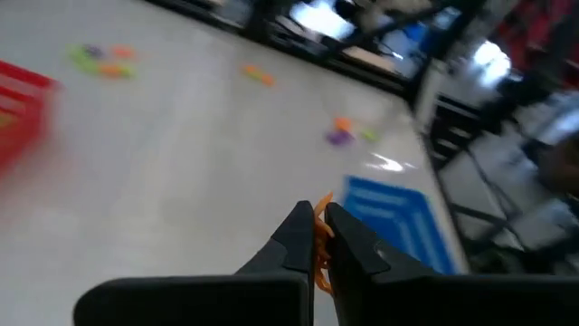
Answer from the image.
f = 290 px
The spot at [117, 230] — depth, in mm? approx. 265 millimeters
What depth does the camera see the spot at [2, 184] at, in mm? approx. 254 millimeters
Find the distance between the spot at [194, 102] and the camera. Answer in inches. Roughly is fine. approx. 17 inches
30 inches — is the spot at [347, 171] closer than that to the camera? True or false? true
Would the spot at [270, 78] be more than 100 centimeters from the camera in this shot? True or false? false
